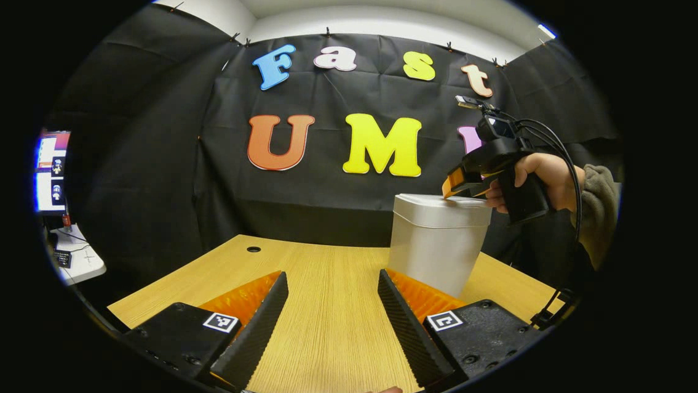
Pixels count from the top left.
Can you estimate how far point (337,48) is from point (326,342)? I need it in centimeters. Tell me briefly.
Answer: The distance separating point (326,342) and point (337,48) is roughly 127 cm.
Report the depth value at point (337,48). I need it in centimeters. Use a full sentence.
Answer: From the viewpoint of this photo, point (337,48) is 75 cm away.
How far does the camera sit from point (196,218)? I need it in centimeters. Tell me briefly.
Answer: The camera is separated from point (196,218) by 69 cm.
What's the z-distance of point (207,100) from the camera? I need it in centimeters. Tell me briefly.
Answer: The photo places point (207,100) at a depth of 65 cm.
